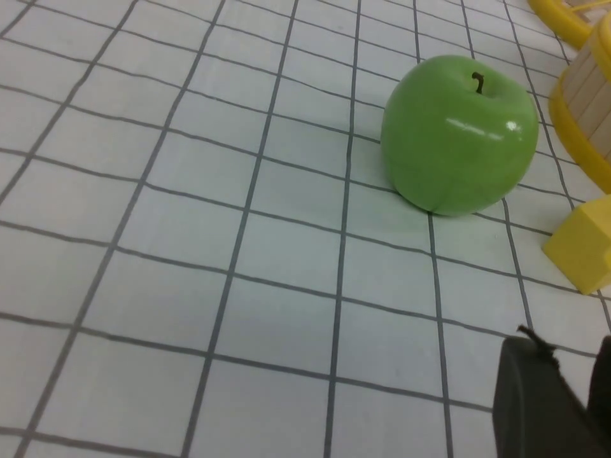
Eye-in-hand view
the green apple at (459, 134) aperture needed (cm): 7.7
